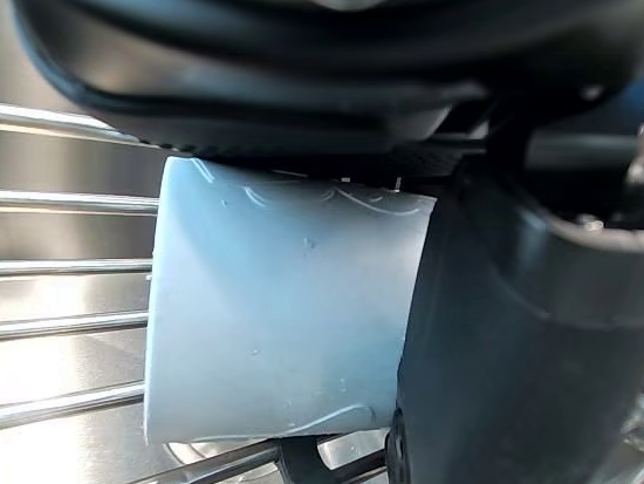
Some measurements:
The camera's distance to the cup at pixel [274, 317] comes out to 0.072 metres.
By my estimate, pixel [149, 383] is 0.065 metres from the camera.
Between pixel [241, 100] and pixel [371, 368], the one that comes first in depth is pixel [241, 100].
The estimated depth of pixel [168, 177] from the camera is 0.071 metres.
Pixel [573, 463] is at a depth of 0.049 metres.
